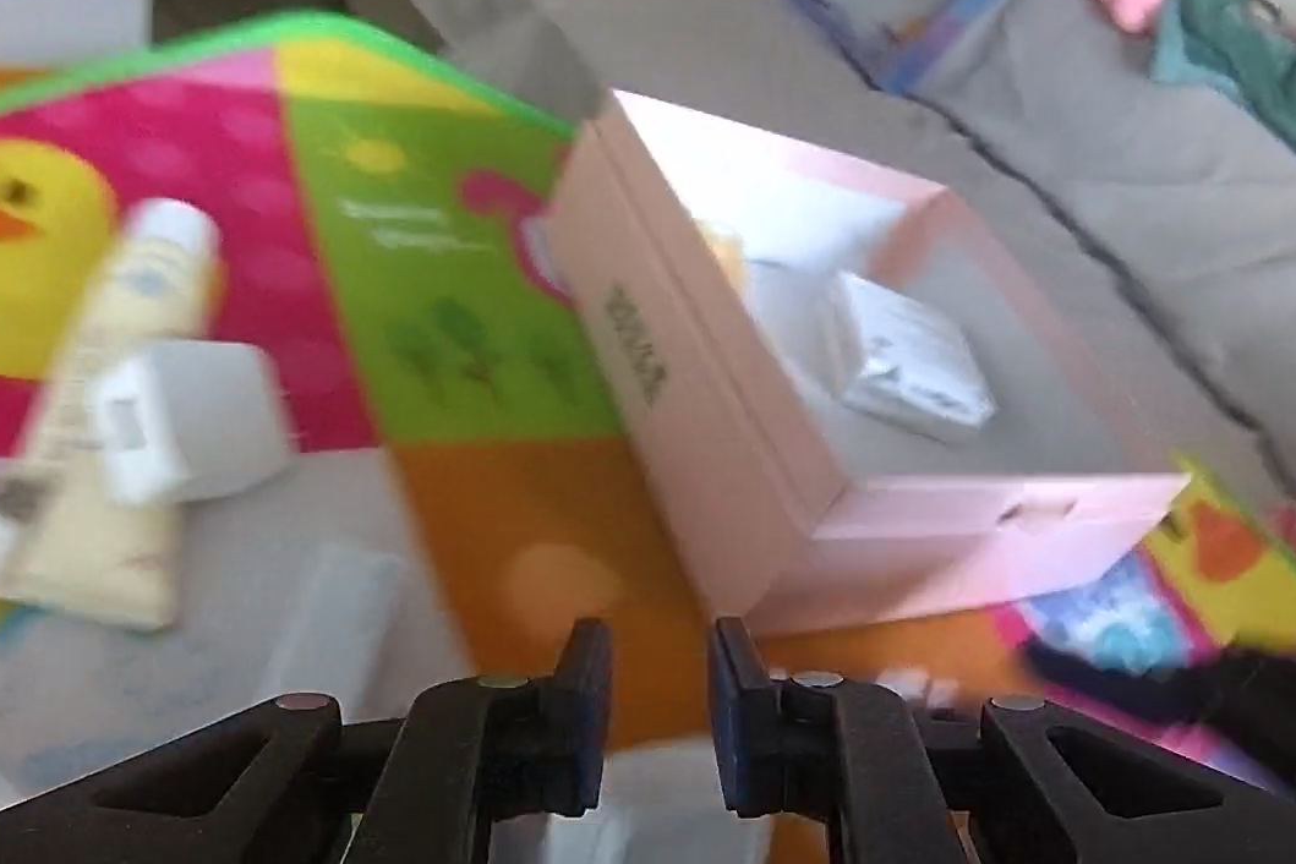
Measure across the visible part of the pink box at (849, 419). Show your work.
Real size ≈ 23.5 cm
Endpoints: (600, 114), (998, 601)
Apparent size = √((998 − 600)² + (601 − 114)²) = 629 px
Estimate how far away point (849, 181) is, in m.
0.412
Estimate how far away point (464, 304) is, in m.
0.319
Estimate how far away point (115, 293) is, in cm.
21.8
